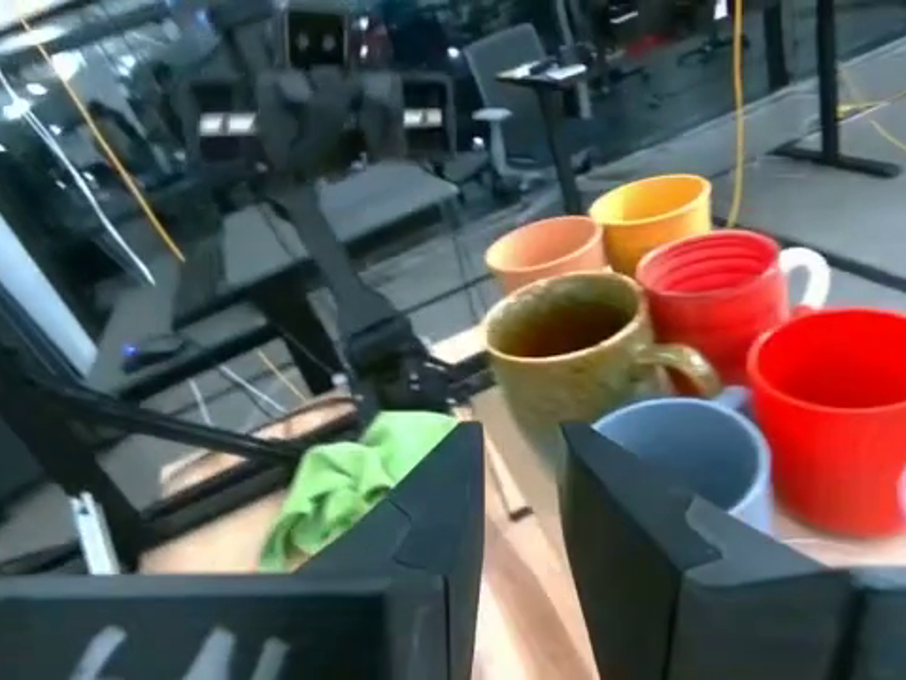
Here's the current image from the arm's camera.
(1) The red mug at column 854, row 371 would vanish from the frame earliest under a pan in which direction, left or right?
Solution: Left.
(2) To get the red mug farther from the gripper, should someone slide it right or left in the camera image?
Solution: Right.
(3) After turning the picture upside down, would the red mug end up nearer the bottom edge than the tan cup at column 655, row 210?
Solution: No.
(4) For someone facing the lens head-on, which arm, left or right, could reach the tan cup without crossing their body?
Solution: Left.
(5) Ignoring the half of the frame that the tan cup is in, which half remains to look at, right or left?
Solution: Left.
